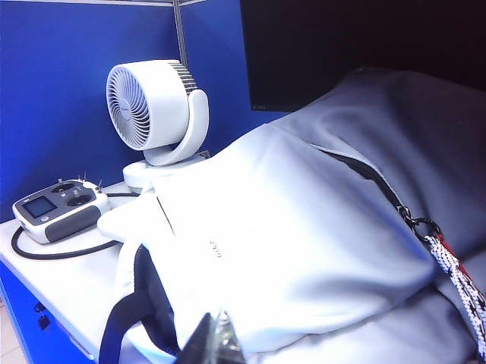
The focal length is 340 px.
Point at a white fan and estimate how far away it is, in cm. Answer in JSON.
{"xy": [157, 106], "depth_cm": 73.7}
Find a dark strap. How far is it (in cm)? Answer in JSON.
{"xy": [134, 306], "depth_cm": 37.9}
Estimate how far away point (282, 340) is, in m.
0.26
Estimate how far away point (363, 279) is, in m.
0.27
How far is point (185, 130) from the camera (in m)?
0.81
